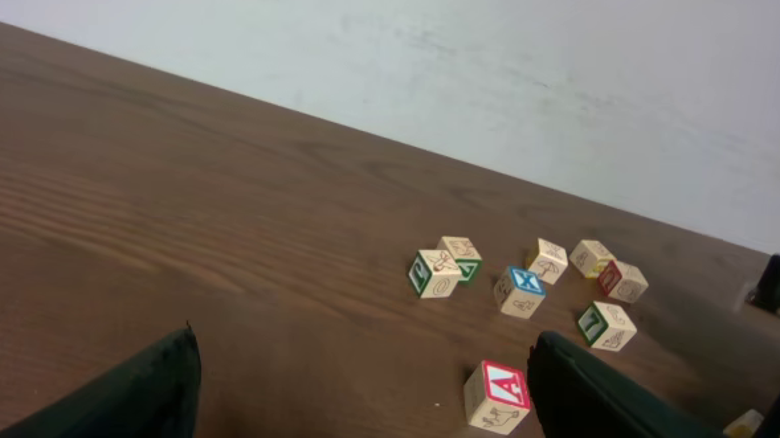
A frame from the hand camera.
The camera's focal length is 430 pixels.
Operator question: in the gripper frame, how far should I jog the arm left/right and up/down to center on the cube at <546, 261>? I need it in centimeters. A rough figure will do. It's 18 cm right and 17 cm down.
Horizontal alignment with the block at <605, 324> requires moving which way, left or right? It's right for the block at <605, 324>.
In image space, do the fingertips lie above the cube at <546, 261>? No.
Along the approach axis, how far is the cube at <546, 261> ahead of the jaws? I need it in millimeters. 283 mm from the fingertips.
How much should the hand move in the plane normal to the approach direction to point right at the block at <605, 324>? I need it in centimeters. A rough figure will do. Shift 20 cm right and 18 cm down.
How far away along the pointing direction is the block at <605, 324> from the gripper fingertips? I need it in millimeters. 210 mm along the approach axis.
